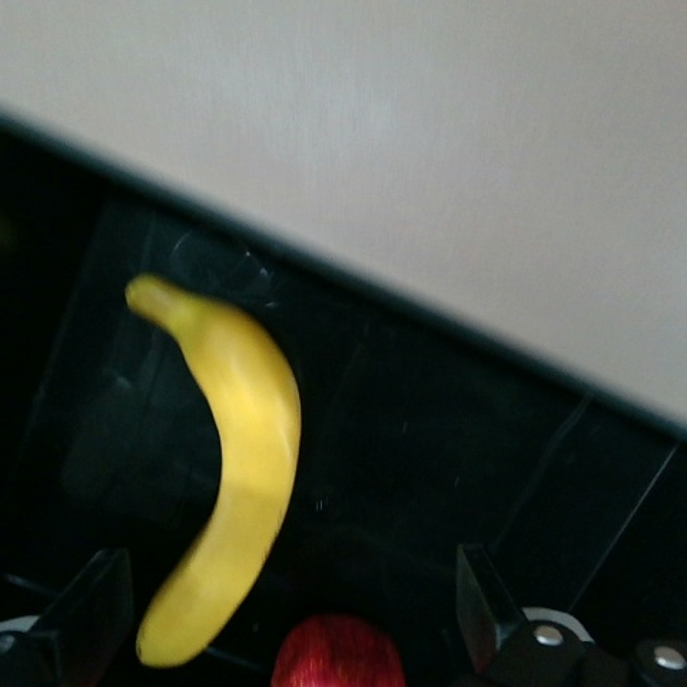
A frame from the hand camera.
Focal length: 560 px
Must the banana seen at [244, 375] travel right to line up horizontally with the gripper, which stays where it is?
yes
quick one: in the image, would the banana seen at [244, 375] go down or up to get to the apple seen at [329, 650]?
down
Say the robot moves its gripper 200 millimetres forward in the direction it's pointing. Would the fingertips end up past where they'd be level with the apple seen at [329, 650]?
yes
